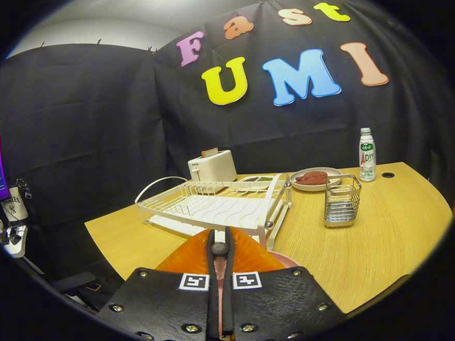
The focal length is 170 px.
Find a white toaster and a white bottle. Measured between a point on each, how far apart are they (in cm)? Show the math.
White toaster: pixel (212, 169), depth ~ 65.4 cm
White bottle: pixel (365, 154), depth ~ 39.0 cm
Gap across the image ~ 49.8 cm
Depth gap = 65.4 - 39.0 = 26.4 cm
Straight-line distance = sqrt(gap across the image**2 + depth gap**2) = sqrt(49.8**2 + 26.4**2) = 56.4 cm
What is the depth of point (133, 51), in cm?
94.0
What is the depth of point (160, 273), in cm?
6.3
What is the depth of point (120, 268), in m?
0.23
